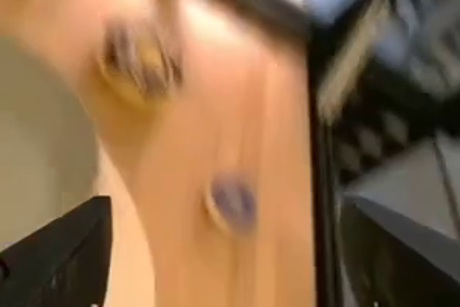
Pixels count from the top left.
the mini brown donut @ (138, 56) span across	3.4in.
